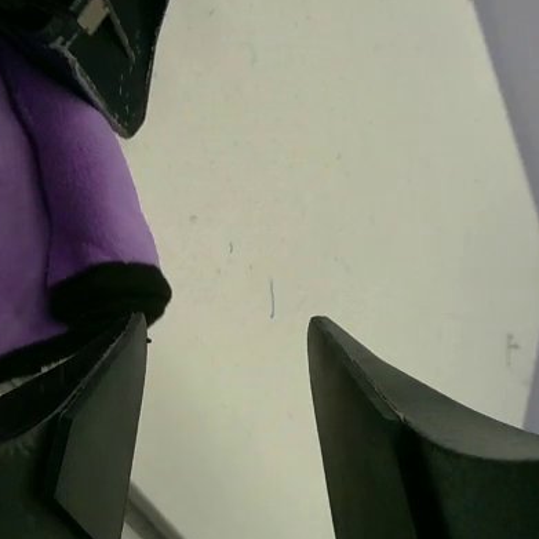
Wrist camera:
<question>In order to align with the purple towel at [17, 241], should the arm translate left or right?</question>
<answer>left</answer>
<question>What is the distance between the camera and the purple towel?</question>
<answer>~7.6 inches</answer>
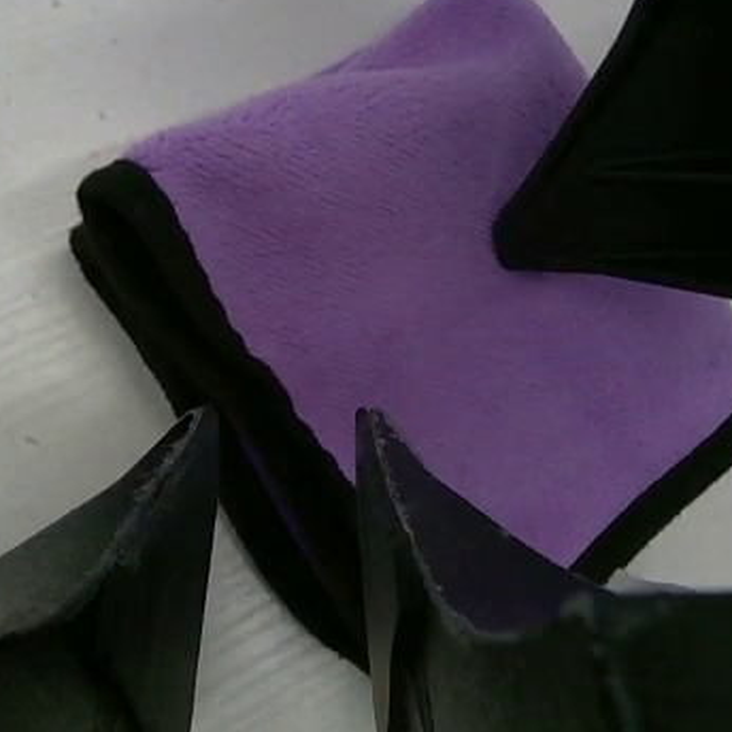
<question>What is the distance between the camera and the purple towel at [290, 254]?</question>
<answer>~7.1 inches</answer>
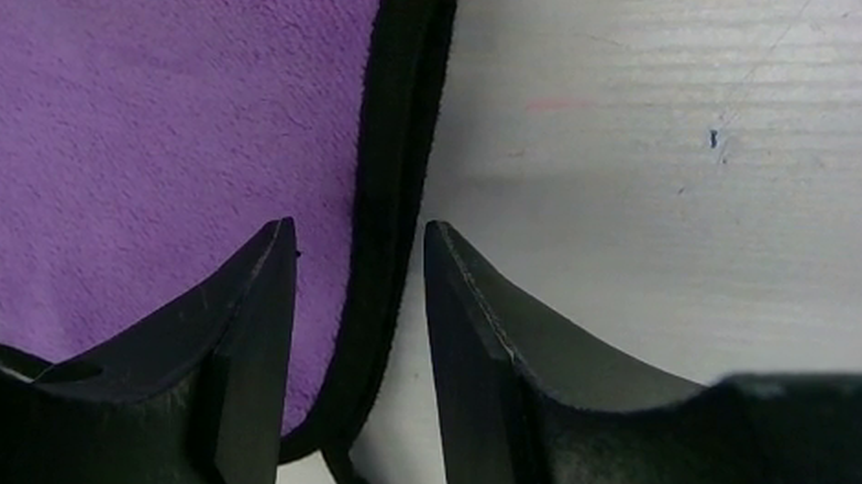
<question>What is the distance between the camera and the towel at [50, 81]?</question>
<answer>~7.0 inches</answer>
